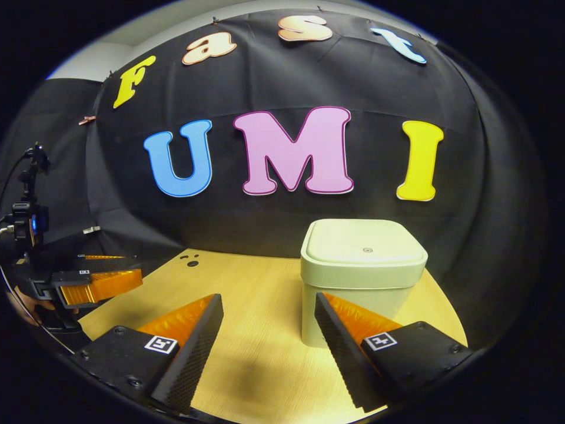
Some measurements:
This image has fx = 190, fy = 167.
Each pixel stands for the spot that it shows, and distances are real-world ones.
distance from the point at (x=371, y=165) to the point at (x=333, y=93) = 0.264 m
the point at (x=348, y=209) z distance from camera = 0.573 m
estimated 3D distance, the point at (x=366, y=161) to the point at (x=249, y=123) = 0.366 m
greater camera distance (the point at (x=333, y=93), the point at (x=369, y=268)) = the point at (x=333, y=93)
